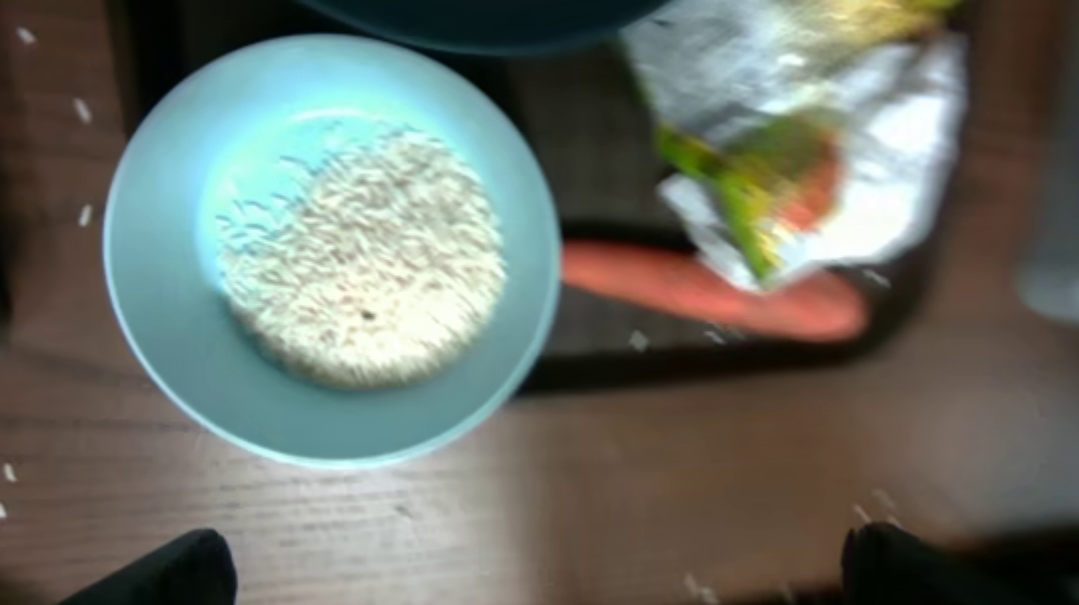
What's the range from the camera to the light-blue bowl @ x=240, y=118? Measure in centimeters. 19.1 centimeters
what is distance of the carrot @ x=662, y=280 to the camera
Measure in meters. 0.231 meters
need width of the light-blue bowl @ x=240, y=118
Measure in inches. 4.8 inches
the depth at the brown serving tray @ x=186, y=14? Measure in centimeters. 18.9 centimeters
